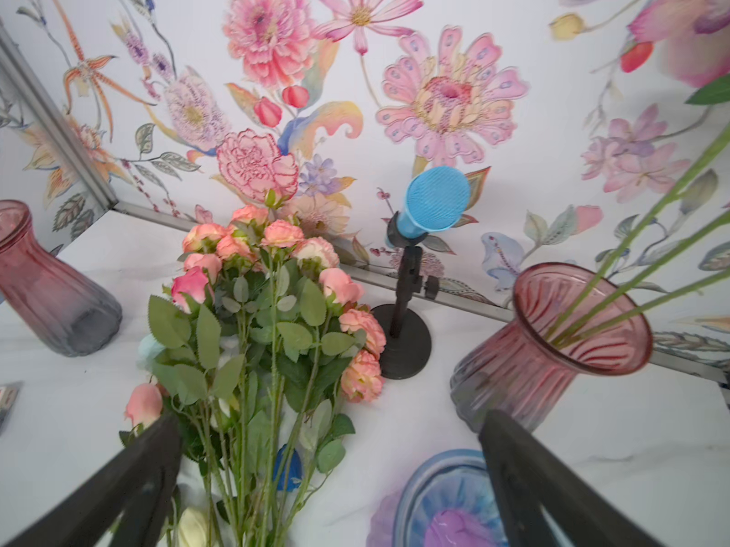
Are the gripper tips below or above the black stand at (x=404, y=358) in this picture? below
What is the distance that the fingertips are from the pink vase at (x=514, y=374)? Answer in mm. roughly 282 mm
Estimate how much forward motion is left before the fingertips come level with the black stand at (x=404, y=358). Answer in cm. roughly 27.3 cm
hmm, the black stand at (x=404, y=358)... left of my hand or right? right
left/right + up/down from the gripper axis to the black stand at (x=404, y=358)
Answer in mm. right: 105 mm / down: 222 mm
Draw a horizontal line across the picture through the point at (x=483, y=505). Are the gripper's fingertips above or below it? above
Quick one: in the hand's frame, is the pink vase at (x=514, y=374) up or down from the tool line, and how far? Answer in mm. down: 141 mm
